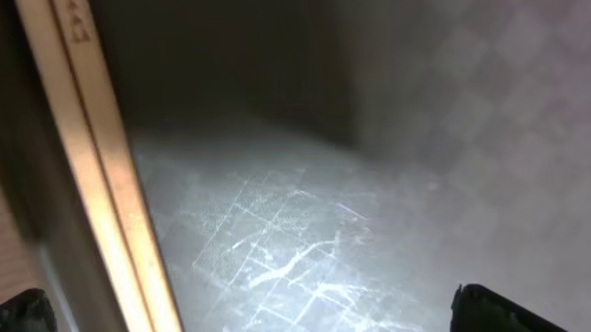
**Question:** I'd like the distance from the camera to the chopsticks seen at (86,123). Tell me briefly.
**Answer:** The estimated depth of the chopsticks seen at (86,123) from the camera is 0.114m.

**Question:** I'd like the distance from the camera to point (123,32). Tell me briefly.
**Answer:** The estimated depth of point (123,32) from the camera is 0.111m.

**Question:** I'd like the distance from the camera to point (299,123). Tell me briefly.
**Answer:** The estimated depth of point (299,123) from the camera is 0.126m.

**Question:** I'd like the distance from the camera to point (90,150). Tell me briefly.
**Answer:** The estimated depth of point (90,150) from the camera is 0.115m.

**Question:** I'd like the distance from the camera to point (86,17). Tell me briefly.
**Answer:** The estimated depth of point (86,17) from the camera is 0.107m.

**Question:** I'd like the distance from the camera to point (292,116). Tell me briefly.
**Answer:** The estimated depth of point (292,116) from the camera is 0.126m.

